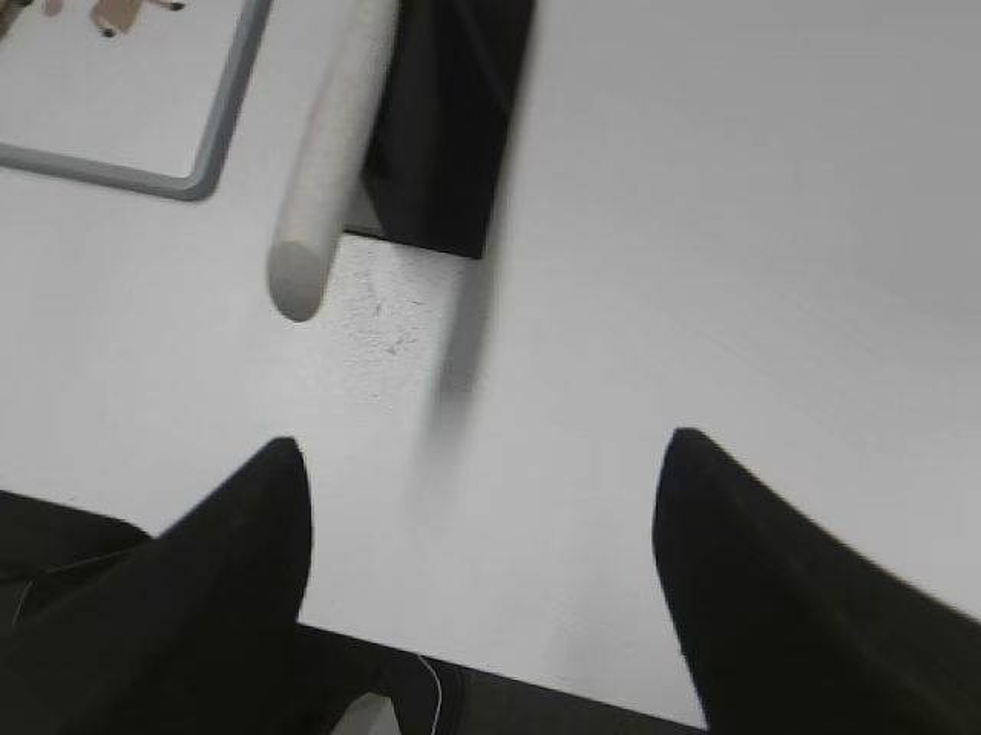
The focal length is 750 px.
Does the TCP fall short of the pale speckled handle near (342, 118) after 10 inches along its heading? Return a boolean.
false
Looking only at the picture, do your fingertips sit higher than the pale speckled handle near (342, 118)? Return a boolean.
false
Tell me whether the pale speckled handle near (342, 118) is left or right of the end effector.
left
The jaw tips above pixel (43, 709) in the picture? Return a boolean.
true
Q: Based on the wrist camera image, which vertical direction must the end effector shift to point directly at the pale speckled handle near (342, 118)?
up
